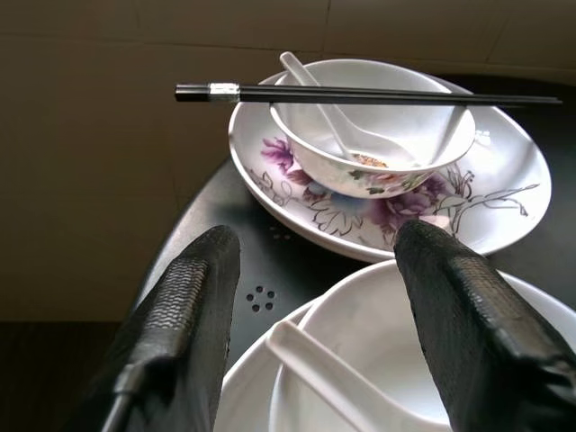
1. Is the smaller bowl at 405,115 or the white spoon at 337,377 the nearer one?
white spoon
